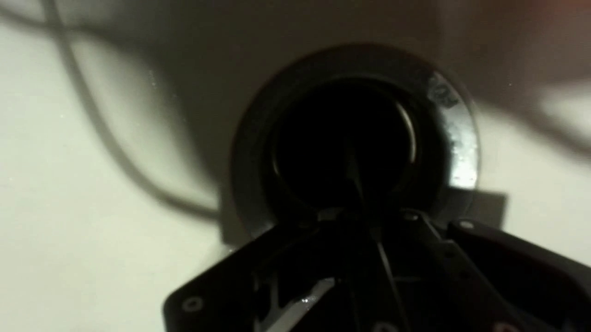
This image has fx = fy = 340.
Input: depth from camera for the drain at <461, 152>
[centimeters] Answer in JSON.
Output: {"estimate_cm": 15.4}
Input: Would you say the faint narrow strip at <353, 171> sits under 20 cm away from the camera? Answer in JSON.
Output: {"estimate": true}
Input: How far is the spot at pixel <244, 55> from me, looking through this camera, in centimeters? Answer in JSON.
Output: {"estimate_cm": 13.9}
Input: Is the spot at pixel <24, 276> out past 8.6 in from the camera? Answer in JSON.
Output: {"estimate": false}
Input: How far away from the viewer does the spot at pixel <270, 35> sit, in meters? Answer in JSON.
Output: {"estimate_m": 0.137}
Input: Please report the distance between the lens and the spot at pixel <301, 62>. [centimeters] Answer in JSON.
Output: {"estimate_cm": 14.1}
